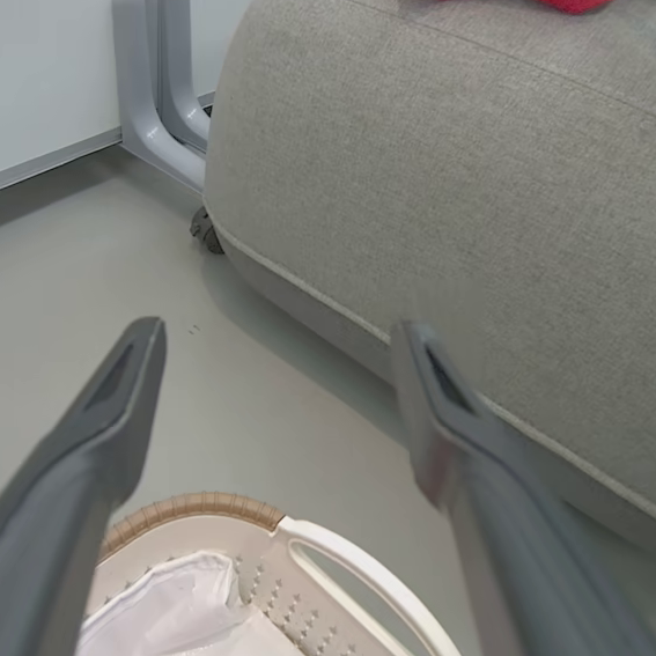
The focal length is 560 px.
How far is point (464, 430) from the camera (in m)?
0.081
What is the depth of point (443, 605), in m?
0.415
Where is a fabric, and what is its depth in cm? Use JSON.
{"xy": [628, 188], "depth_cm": 29.4}
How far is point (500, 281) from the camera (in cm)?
35.1
